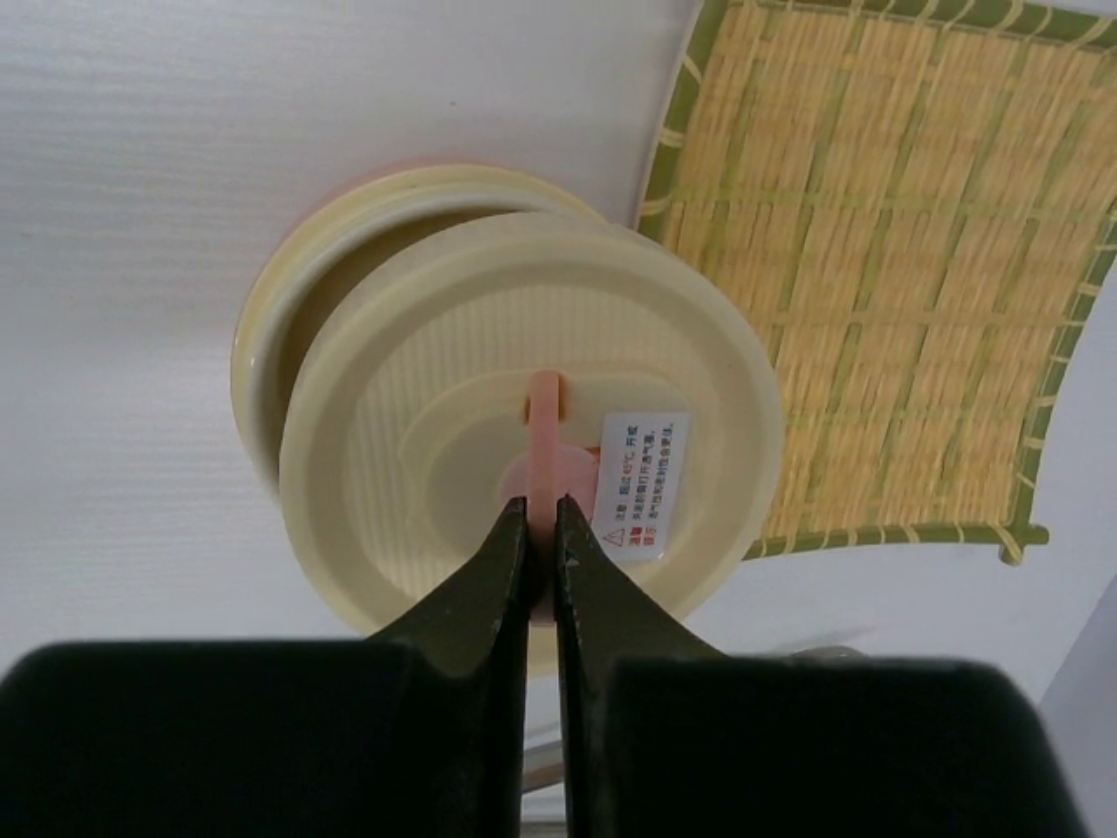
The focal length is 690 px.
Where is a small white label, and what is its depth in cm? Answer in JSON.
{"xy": [641, 444], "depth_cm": 15.3}
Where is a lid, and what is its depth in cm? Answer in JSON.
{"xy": [405, 435], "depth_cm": 14.6}
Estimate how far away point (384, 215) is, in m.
0.148
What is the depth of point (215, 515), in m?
0.226
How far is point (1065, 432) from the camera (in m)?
0.329
